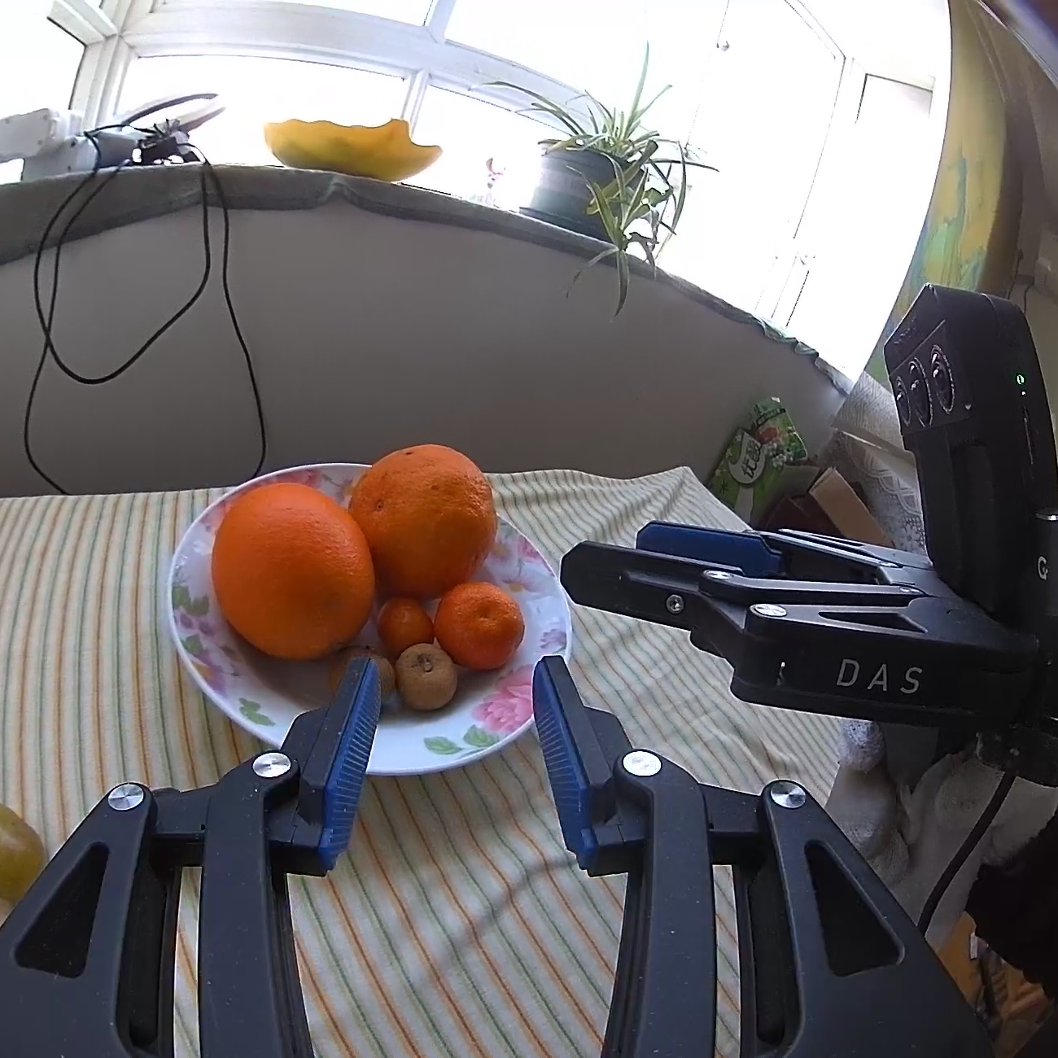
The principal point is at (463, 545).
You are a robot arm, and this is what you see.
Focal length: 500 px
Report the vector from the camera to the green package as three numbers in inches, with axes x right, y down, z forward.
(20.4, -5.5, 28.4)
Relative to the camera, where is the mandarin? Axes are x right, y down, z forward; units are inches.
(0.4, 1.3, 7.8)
